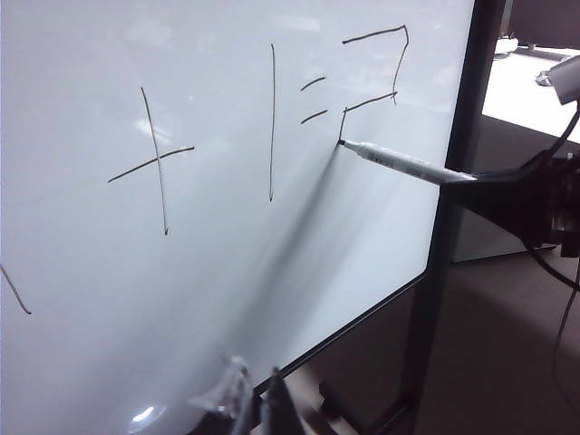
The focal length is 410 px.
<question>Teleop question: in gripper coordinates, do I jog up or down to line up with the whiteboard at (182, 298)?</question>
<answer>down</answer>
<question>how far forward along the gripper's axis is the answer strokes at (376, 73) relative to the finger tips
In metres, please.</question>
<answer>about 0.337 metres</answer>
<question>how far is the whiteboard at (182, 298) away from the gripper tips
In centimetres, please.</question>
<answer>about 26.3 centimetres</answer>
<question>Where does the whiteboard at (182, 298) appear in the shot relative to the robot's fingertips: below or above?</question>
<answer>above</answer>
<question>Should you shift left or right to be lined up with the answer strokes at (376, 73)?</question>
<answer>right</answer>
